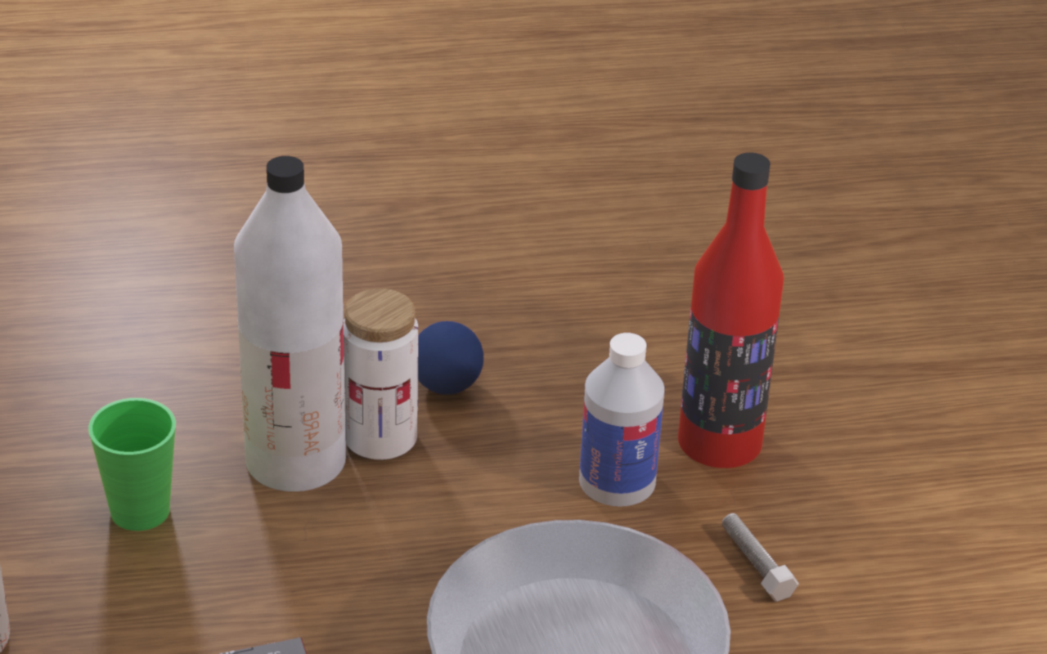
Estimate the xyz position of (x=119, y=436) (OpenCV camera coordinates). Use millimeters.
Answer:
(-342, 93, 1972)

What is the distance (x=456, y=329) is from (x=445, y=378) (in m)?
0.047

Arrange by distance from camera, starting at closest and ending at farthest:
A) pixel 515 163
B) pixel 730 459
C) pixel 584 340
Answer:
1. pixel 730 459
2. pixel 584 340
3. pixel 515 163

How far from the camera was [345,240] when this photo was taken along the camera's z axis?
2305mm

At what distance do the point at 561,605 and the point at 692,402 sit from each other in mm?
232

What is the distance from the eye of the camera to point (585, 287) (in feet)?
7.412

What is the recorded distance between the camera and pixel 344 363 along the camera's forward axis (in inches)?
78.84

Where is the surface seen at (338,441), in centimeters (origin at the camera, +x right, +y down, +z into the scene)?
(-16.0, 9.9, 201.4)

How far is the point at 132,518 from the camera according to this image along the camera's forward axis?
1962mm

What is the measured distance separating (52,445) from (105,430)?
0.385ft

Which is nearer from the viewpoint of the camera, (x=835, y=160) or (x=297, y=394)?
(x=297, y=394)

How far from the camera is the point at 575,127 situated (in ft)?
8.128

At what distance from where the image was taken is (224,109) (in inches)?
97.65

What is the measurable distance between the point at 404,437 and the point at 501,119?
55.0 cm

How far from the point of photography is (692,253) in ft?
7.575

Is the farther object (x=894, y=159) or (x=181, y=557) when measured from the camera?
(x=894, y=159)

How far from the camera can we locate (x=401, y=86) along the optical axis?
8.295 ft
